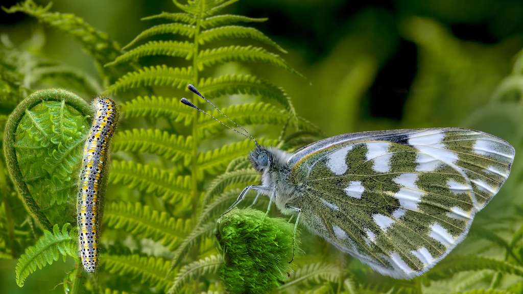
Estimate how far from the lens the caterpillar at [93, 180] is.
The caterpillar at [93, 180] sits about 0.082m away.

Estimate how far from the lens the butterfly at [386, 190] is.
The butterfly at [386, 190] sits about 0.108m away.

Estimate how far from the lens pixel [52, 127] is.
Pixel [52, 127] sits about 0.081m away.

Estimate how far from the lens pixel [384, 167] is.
Pixel [384, 167] sits about 0.109m away.

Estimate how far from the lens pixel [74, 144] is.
Pixel [74, 144] sits about 0.082m away.

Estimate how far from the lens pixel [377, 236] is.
Pixel [377, 236] sits about 0.106m away.

